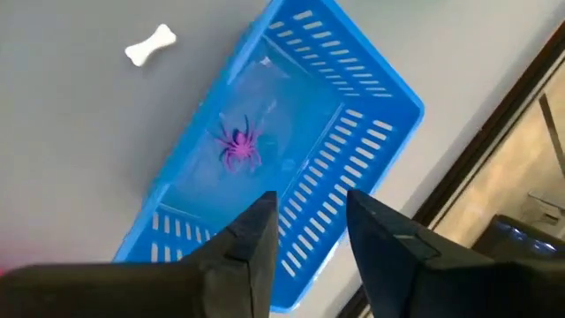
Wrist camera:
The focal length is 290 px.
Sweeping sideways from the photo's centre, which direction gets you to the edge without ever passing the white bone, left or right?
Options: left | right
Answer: right
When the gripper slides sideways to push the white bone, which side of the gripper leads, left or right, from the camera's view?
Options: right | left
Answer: left
